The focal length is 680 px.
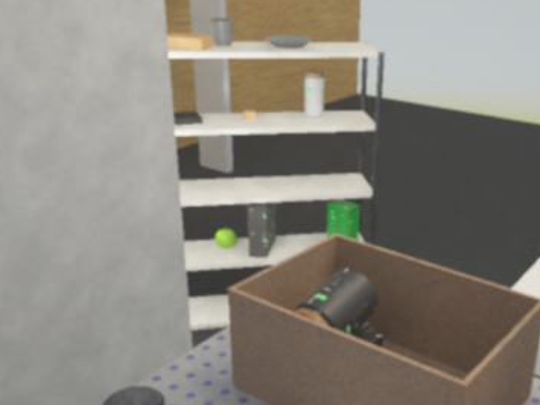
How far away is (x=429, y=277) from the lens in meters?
1.047

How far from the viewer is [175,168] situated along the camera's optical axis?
1443mm

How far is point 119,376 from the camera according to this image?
4.726 ft

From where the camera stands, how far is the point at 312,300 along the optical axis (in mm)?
965

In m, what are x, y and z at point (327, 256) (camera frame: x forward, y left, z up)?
(1.151, -0.099, -0.092)

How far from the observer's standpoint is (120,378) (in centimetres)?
144.5

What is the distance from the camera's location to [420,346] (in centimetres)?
109.7

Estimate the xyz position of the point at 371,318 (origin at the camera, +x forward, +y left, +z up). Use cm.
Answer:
(115.3, -17.7, -20.1)

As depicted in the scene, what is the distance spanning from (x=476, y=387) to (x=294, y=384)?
27.4cm

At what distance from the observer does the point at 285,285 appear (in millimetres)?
1076

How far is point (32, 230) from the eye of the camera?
1214 mm

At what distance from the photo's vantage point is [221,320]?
2.464m

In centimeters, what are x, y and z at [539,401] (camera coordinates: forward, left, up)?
(97.6, -41.0, -30.2)
